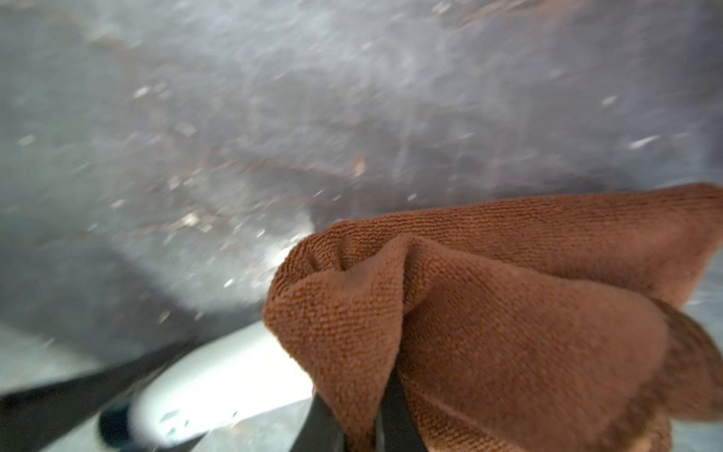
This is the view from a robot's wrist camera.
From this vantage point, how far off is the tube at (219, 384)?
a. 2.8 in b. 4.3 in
b. 4.3 in
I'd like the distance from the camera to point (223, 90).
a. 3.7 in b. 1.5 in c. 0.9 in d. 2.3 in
a. 3.7 in
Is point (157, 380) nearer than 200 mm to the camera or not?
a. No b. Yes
b. Yes
